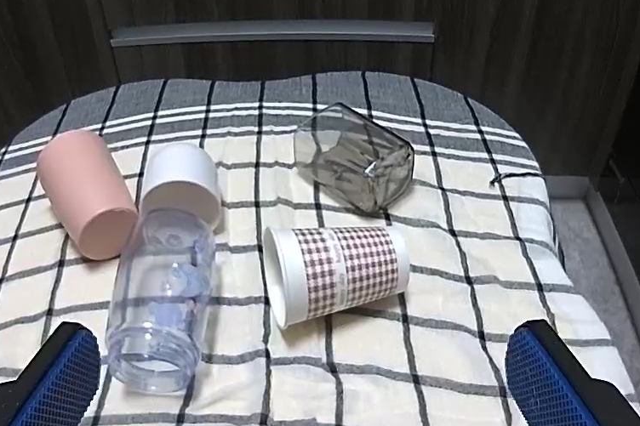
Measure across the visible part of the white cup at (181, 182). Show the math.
True size ~ 6.3 cm
Endpoints: (144, 174), (219, 190)
Size in pixels = sqrt((219 - 144)**2 + (190 - 174)**2) = 77 px
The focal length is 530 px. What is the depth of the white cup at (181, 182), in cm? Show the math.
Depth = focal length * true size / size in pixels = 530 * 6.3 / 77 = 43.4 cm
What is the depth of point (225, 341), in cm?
36.4
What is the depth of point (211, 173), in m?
0.431
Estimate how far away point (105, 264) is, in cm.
42.0
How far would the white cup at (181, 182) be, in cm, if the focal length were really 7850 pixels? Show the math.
Depth = focal length * true size / size in pixels = 7850 * 6.3 / 77 = 642.3 cm
